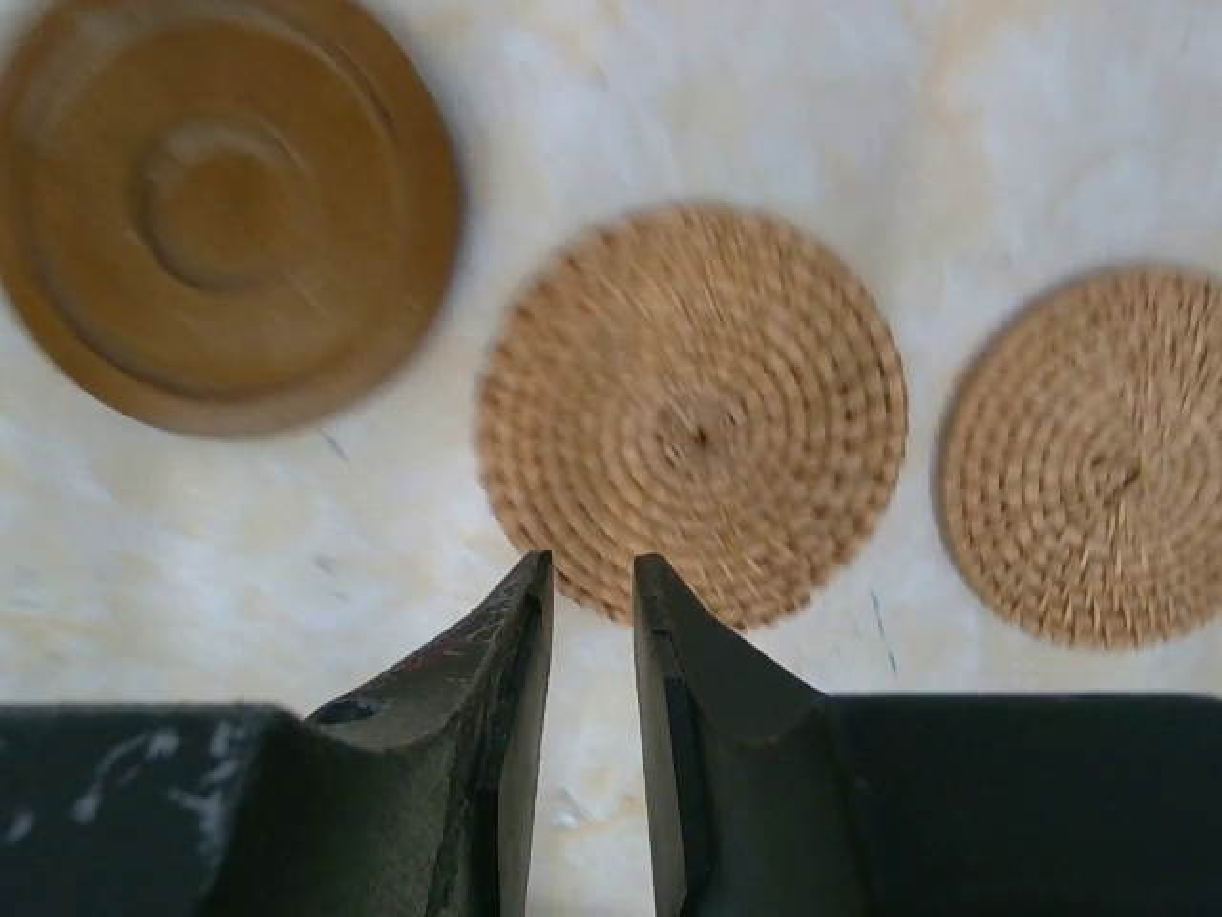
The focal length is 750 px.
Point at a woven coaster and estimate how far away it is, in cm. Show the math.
Location: (694, 400)
Edge pixels: (480, 402), (905, 429)
Size in the image = √((905 - 480)² + (429 - 402)²) = 426 px
Physical size ≈ 10.6 cm
Depth = focal length · physical size / size in the image = 750 · 10.6 / 426 = 18.7 cm
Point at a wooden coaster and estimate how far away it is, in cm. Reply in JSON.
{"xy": [231, 195], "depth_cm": 17.2}
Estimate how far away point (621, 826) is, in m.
0.21
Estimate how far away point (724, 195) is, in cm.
18.1
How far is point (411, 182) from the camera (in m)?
0.17
